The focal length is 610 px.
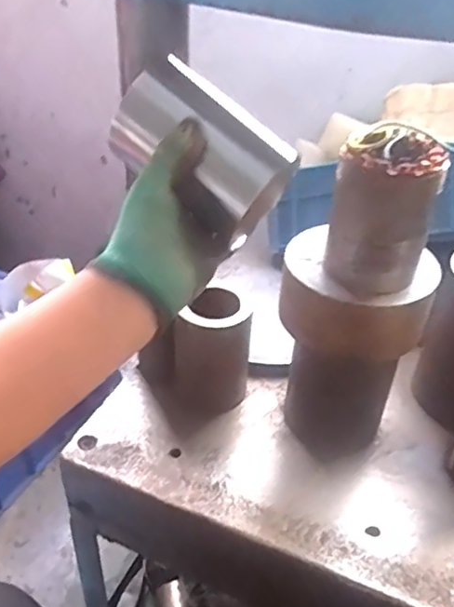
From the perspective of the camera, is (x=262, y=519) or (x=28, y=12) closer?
(x=262, y=519)

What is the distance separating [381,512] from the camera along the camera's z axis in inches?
24.46

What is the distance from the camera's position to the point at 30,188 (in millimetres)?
1458

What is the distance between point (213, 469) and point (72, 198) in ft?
3.392

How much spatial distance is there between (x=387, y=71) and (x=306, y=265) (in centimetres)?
57.0

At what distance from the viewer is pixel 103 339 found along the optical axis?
42.8 cm

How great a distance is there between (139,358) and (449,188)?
0.450m

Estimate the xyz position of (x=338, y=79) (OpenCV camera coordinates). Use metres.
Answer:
(0.180, -0.360, 1.021)

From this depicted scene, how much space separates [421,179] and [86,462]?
44.1 cm

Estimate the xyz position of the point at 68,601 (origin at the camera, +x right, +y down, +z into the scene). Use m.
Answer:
(-0.259, 0.488, 0.952)

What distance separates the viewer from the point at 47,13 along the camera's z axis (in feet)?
4.022

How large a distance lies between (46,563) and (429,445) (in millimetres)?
692

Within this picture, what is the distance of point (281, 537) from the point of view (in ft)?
1.932

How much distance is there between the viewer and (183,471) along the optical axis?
64.6 centimetres

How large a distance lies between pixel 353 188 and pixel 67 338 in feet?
0.901

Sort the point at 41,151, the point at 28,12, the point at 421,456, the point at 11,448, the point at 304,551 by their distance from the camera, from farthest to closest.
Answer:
1. the point at 41,151
2. the point at 28,12
3. the point at 421,456
4. the point at 304,551
5. the point at 11,448

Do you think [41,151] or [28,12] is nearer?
[28,12]

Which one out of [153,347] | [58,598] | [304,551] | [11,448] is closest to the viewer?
[11,448]

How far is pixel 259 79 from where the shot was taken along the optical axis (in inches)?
40.01

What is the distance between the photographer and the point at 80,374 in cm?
42.6

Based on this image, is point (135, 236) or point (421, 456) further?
point (421, 456)

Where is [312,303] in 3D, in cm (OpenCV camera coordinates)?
(8.0, 0.0, 57.4)

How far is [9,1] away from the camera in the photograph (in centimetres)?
123.8
